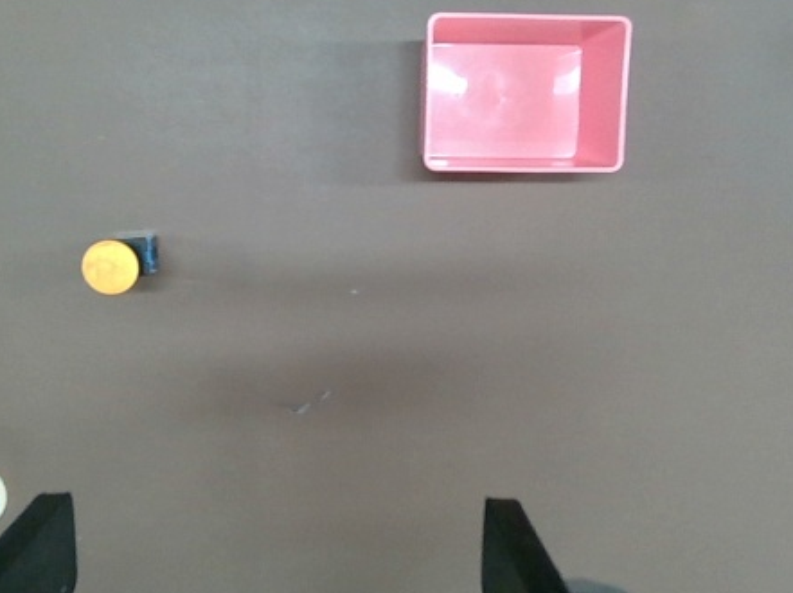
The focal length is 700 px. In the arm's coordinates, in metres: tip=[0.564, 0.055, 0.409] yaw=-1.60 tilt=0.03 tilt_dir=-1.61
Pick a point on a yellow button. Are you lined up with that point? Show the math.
Yellow button: at (108, 265)
Where the gripper would land: (300, 277)
Offset right in the image ≈ -0.133 m
Offset up in the image ≈ 0.023 m
Image right, in the arm's axes = (cos(yaw), sin(yaw)) = (cos(-1.60), sin(-1.60)) = (-0.029, -1.000)
Image up, in the arm's axes = (-sin(yaw), cos(yaw)) = (1.000, -0.029)
Move = offset right × image right + offset up × image up = -0.133 × (-0.029, -1.000) + 0.023 × (1.000, -0.029) = (0.027, 0.132) m
Target = tip + move = (0.564, 0.055) + (0.027, 0.132) = (0.591, 0.187) m
Length of the move = √(0.027² + 0.132²) = 0.135 m
Lined up (within 0.02 m)? 0.135 ≥ 0.02, so no
